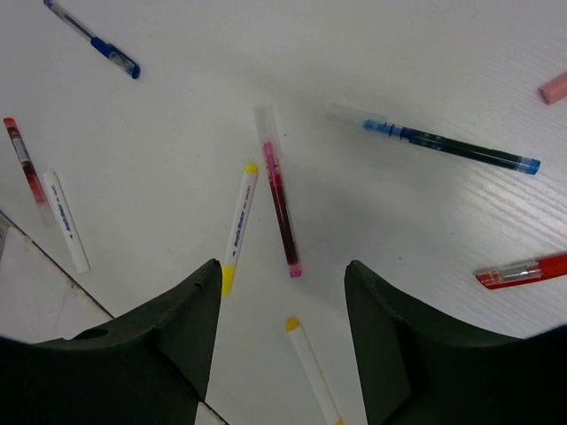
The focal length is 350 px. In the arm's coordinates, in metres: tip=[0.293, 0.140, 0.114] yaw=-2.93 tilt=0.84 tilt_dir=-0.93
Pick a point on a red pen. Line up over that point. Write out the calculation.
Red pen: pixel (48, 219)
Where the gripper would land: (355, 227)
Offset right in the picture ≈ -0.368 m
Offset up in the picture ≈ -0.010 m, after correcting for the viewing angle (in raw pixels, the point is above the landing spot)
Picture right, in the arm's axes = (cos(yaw), sin(yaw)) = (cos(-2.93), sin(-2.93)) = (-0.978, -0.210)
Picture up, in the arm's axes = (-sin(yaw), cos(yaw)) = (0.210, -0.978)
Move = offset right × picture right + offset up × picture up = -0.368 × (-0.978, -0.210) + (-0.010) × (0.210, -0.978) = (0.358, 0.087) m
Target = tip + move = (0.293, 0.140) + (0.358, 0.087) = (0.651, 0.227) m
Distance to move = √(0.358² + 0.087²) = 0.368 m
Lined up before the move (within 0.02 m)? 0.368 ≥ 0.02, so no
